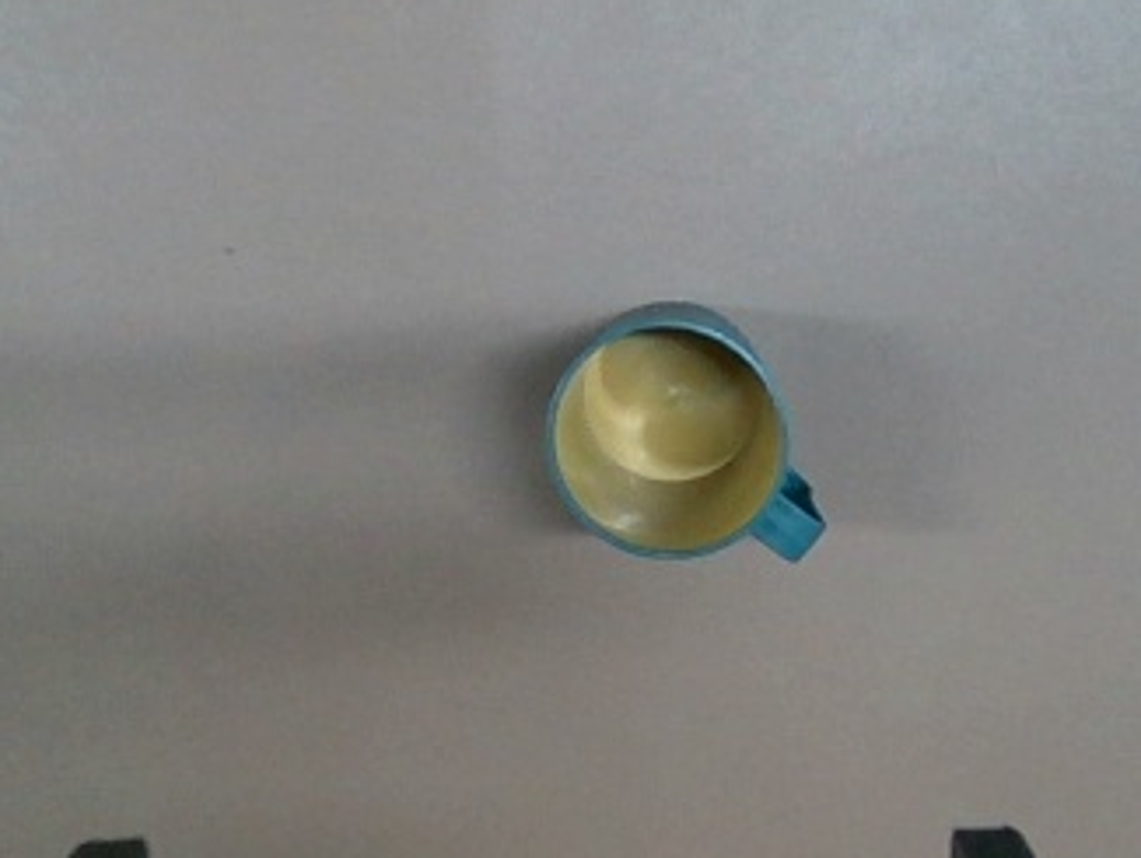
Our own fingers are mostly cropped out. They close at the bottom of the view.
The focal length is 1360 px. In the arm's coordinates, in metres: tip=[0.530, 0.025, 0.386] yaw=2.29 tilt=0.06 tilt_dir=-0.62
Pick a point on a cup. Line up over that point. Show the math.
Cup: at (666, 421)
Spot straight below the gripper: (672, 381)
Error right in the image ≈ -0.002 m
Error up in the image ≈ -0.016 m
Image right, in the arm's axes = (cos(yaw), sin(yaw)) = (cos(2.29), sin(2.29)) = (-0.659, 0.752)
Image up, in the arm's axes = (-sin(yaw), cos(yaw)) = (-0.752, -0.659)
Move = error right × image right + error up × image up = -0.002 × (-0.659, 0.752) + (-0.016) × (-0.752, -0.659) = (0.013, 0.009) m
New position = tip + move = (0.530, 0.025) + (0.013, 0.009) = (0.543, 0.034) m
Length of the move = √(0.013² + 0.009²) = 0.016 m
Lined up already (within 0.02 m)? 0.016 < 0.02, so yes
